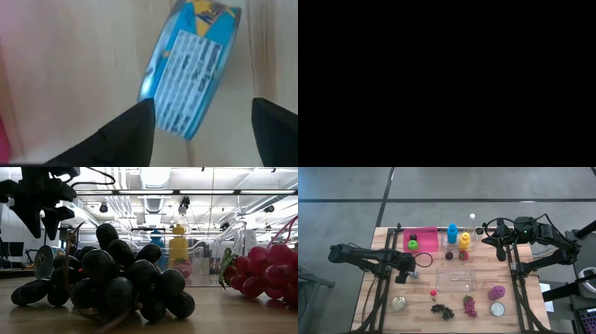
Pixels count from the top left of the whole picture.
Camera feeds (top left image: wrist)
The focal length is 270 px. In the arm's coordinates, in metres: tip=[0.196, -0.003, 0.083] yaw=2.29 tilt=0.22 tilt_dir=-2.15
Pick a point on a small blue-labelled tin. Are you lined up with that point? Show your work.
Small blue-labelled tin: pixel (191, 67)
Going straight down, the gripper lands at: (204, 97)
Offset right in the picture ≈ -0.006 m
Offset up in the picture ≈ 0.014 m
Picture right, in the arm's axes = (cos(yaw), sin(yaw)) = (cos(2.29), sin(2.29)) = (-0.659, 0.752)
Picture up, in the arm's axes = (-sin(yaw), cos(yaw)) = (-0.752, -0.659)
Move = offset right × picture right + offset up × picture up = -0.006 × (-0.659, 0.752) + 0.014 × (-0.752, -0.659) = (-0.007, -0.014) m
Target = tip + move = (0.196, -0.003) + (-0.007, -0.014) = (0.189, -0.017) m
Length of the move = √((-0.007)² + (-0.014)²) = 0.016 m
Lined up (within 0.02 m)? 0.016 < 0.02, so yes
